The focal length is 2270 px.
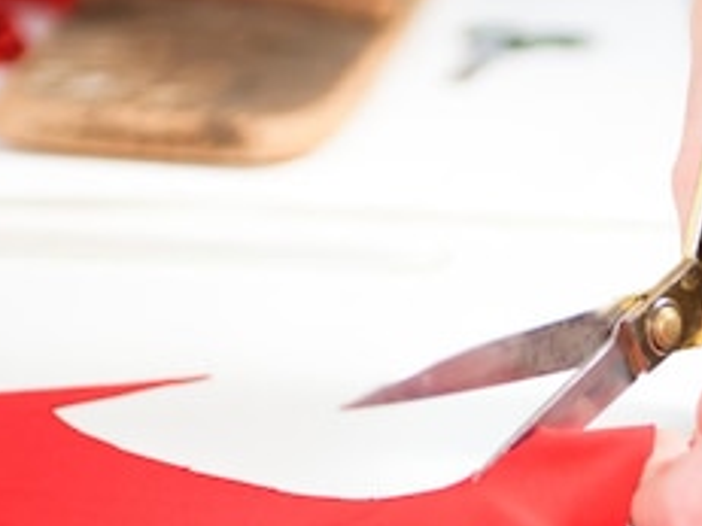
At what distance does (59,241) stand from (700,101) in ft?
0.92

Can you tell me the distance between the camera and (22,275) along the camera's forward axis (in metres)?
0.89

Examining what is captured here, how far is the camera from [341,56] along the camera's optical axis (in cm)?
111

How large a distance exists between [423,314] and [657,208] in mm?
130

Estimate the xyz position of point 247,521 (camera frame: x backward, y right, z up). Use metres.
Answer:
(-0.67, -0.03, -0.08)

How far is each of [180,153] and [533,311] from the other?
216mm

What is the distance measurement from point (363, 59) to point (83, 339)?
1.02ft

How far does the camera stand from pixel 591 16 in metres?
1.23

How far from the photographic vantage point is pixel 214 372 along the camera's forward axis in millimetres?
806

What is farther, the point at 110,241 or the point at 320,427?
the point at 110,241

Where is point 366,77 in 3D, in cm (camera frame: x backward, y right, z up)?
(-110, 1, 9)

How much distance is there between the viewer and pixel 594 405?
2.28 feet

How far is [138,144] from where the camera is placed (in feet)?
3.29

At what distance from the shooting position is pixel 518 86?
1.11 meters

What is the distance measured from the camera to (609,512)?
65cm

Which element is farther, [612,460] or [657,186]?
[657,186]

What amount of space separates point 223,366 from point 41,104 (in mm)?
248

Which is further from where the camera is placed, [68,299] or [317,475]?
[68,299]

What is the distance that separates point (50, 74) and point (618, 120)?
263 millimetres

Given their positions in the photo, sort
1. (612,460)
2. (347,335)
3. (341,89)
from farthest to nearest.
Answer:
(341,89) > (347,335) > (612,460)

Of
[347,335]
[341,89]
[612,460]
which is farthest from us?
[341,89]

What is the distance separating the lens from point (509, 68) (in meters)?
1.14

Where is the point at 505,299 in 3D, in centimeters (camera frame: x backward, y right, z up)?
(-87, 6, -1)
